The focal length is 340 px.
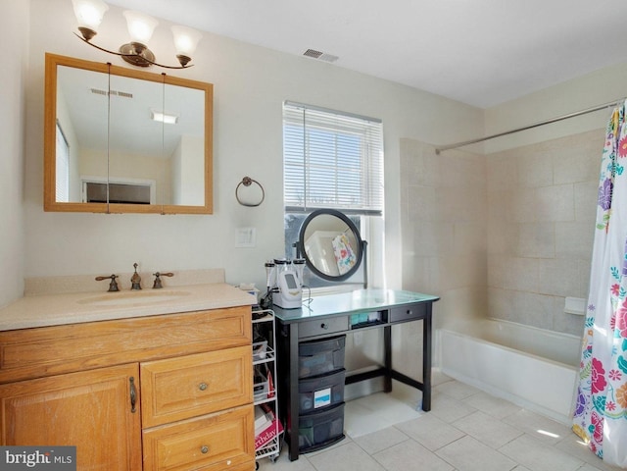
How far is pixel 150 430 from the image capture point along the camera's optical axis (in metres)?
1.38

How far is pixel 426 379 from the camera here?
2.26 m

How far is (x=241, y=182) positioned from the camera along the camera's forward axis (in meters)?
2.13

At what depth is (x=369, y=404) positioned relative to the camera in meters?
2.39

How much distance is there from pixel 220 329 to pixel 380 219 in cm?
164

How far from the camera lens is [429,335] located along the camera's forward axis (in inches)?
88.7

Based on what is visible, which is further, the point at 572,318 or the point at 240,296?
the point at 572,318

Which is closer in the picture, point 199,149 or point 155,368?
point 155,368

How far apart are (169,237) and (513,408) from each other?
8.11 ft

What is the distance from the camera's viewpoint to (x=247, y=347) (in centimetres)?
159

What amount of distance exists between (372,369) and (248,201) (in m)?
1.58

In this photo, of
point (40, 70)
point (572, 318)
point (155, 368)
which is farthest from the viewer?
point (572, 318)

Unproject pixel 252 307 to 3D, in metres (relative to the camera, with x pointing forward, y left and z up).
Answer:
(1.77, 0.32, -0.37)

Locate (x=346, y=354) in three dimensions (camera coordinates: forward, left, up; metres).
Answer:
(2.50, -0.24, -0.87)

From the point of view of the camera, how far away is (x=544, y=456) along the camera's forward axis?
179 centimetres

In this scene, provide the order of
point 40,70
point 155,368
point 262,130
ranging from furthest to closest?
1. point 262,130
2. point 40,70
3. point 155,368

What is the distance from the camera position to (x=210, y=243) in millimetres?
2039

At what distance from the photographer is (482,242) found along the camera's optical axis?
3.37 metres

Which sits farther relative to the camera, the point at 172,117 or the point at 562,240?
the point at 562,240

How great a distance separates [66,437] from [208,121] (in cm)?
159

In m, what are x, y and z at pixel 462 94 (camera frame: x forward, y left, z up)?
(3.06, -1.34, 1.26)

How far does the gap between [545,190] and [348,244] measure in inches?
72.2

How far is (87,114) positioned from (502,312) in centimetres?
358
